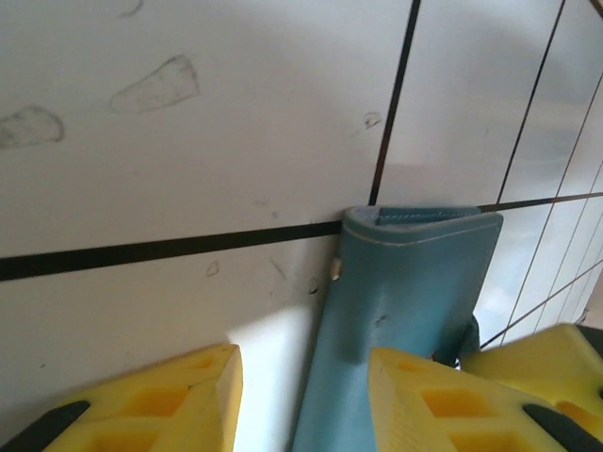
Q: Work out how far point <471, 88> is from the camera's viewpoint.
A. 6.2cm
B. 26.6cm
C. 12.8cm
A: C
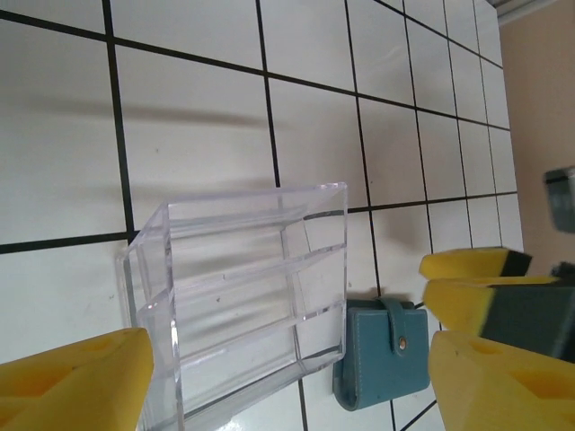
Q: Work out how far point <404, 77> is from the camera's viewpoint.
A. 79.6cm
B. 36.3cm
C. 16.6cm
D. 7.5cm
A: B
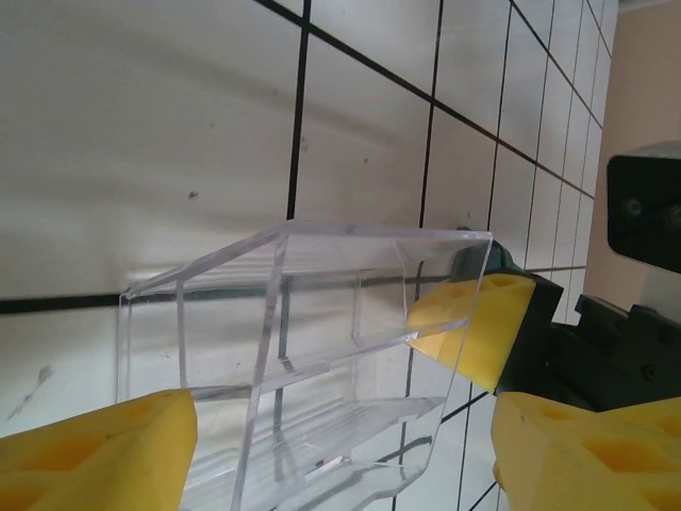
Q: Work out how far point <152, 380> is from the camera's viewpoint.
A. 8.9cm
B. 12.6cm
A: B
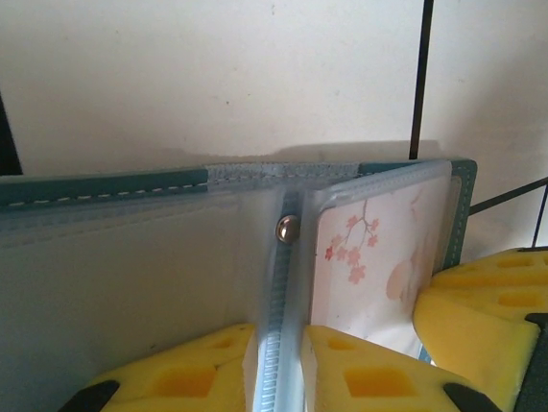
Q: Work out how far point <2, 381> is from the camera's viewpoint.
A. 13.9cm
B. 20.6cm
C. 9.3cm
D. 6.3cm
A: D
